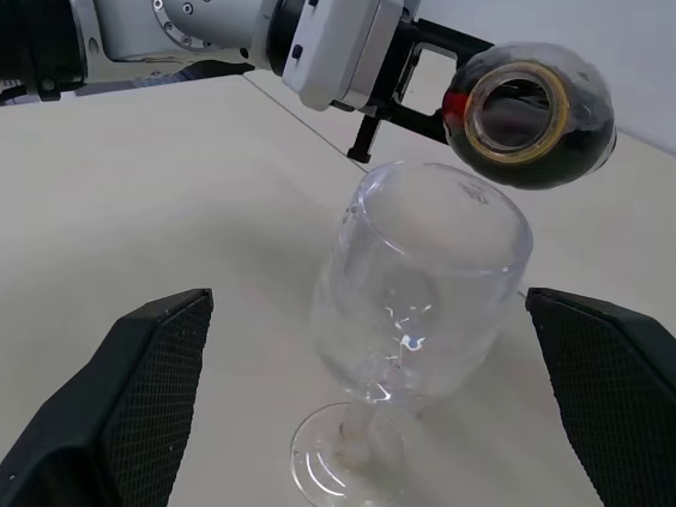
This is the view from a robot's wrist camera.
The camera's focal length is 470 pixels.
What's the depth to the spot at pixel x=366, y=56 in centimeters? 17.6
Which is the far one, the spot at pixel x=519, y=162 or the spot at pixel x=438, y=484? spot at pixel x=438, y=484
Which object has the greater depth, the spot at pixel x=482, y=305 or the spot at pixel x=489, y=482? spot at pixel x=489, y=482
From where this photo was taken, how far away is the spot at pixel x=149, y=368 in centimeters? 6.9
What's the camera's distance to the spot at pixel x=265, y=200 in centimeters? 43.4
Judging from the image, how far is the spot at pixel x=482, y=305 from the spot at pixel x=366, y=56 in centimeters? 10.0
